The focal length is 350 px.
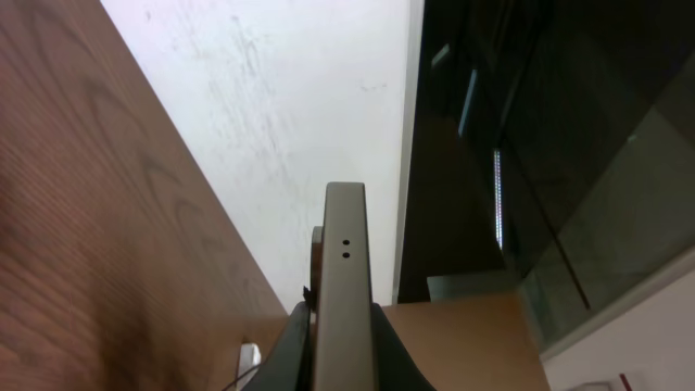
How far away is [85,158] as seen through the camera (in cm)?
35.0

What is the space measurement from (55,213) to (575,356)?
8.181 ft

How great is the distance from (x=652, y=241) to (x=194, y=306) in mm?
1477

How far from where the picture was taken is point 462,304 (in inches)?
44.73

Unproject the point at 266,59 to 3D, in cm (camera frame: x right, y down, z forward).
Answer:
(-11.3, -18.4, 47.3)

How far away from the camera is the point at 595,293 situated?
159.1 centimetres

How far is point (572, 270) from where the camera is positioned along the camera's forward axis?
1.71 metres

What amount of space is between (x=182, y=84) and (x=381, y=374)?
52.5cm

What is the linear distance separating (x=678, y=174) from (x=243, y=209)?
1.29 metres

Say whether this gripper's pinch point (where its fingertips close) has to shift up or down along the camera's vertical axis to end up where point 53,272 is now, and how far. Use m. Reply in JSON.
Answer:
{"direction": "down", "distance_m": 0.033}

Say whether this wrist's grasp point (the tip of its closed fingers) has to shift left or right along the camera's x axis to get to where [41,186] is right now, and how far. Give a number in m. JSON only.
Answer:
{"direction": "left", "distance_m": 0.263}

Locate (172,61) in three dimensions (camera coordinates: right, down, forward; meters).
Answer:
(-0.236, -0.178, 0.462)

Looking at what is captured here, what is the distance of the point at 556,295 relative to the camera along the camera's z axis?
1.93 metres

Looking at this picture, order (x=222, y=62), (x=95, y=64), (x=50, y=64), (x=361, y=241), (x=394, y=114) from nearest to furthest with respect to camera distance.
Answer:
1. (x=361, y=241)
2. (x=50, y=64)
3. (x=95, y=64)
4. (x=222, y=62)
5. (x=394, y=114)

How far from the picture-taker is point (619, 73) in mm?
838

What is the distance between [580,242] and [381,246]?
121.5 centimetres

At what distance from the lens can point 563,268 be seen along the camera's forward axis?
5.845 feet

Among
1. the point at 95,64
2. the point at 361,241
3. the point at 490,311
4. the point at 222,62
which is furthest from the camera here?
the point at 490,311

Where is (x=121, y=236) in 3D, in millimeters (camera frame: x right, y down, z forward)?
(-260, 46, 396)

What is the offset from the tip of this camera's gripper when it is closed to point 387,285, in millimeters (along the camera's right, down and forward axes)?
(112, 237, 978)

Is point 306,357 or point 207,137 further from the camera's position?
point 207,137

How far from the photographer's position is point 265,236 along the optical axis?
0.81 metres

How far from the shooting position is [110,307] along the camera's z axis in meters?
0.37

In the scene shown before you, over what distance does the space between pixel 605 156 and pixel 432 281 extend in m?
0.69

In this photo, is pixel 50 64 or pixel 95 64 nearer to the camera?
pixel 50 64

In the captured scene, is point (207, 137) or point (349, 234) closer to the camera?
point (349, 234)

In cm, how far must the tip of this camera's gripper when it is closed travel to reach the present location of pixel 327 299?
1.9
